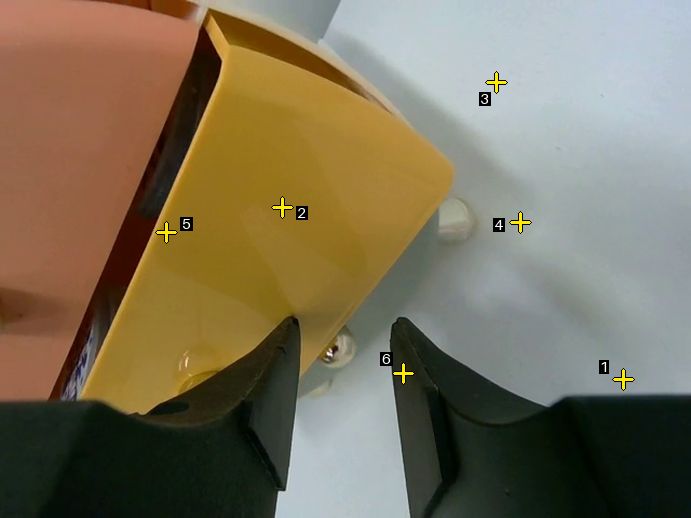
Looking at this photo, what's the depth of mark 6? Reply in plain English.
Looks like 0.113 m.
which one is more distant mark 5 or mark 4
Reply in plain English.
It's mark 4.
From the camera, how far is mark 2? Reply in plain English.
About 0.123 m.
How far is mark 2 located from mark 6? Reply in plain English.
Close to 0.057 m.
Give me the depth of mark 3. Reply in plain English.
The camera is 0.246 m from mark 3.
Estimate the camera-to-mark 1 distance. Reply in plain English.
I'd estimate 0.173 m.
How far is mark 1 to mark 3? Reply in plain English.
approx 0.172 m
